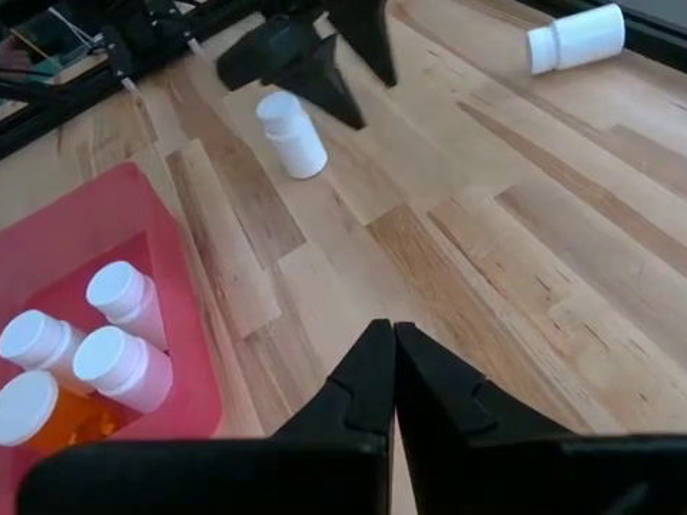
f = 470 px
Q: What distance is the surface at (193, 301) from the camera at in centimeters?
A: 37.6 cm.
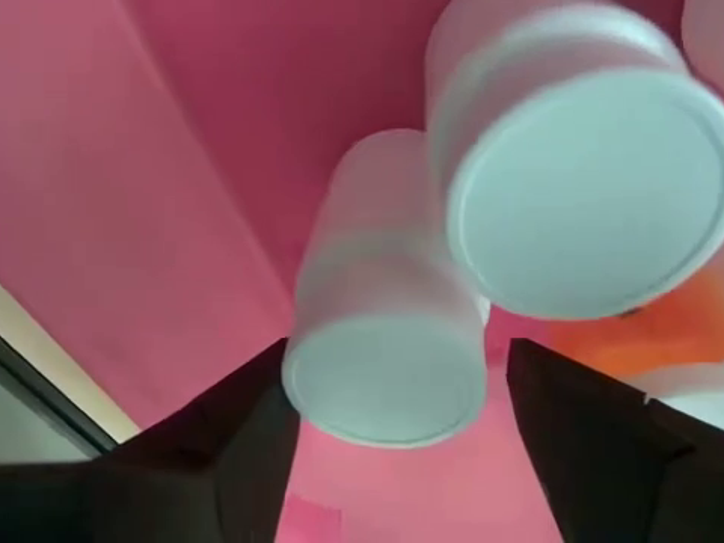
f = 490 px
Q: What distance is the surface at (128, 264) from the camera at in centimeters?
A: 11.2 cm.
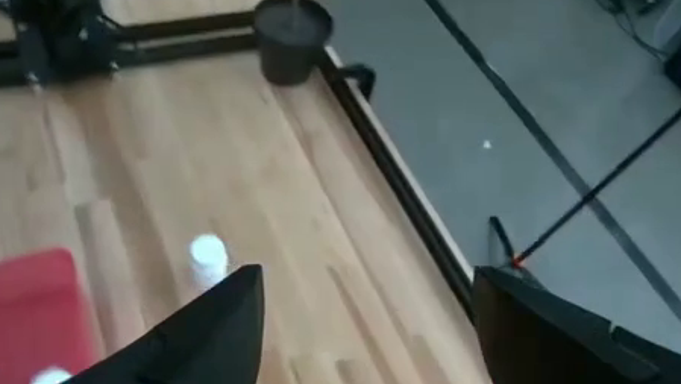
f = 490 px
Q: What distance is the surface at (631, 324) from the camera at in centimeters?
A: 167.1 cm.
